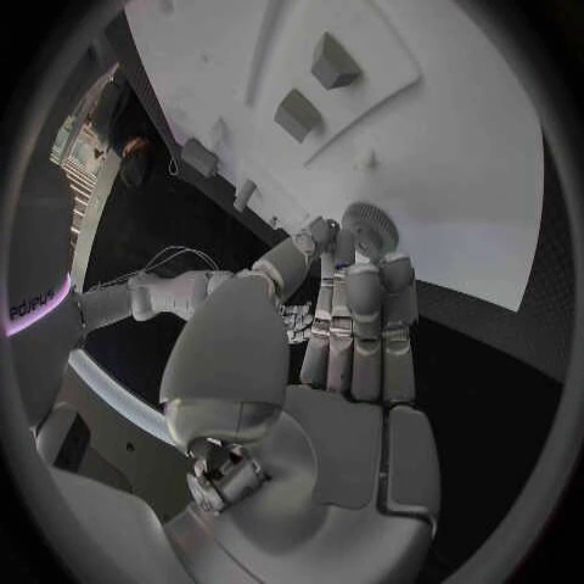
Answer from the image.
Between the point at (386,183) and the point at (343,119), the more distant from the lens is the point at (386,183).
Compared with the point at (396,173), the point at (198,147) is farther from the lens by 0.11 metres.
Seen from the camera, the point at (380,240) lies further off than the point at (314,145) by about 0.03 metres.
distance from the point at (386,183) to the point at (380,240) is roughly 0.05 metres
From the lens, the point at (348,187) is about 0.13 metres away.
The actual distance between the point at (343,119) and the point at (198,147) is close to 0.24 metres.
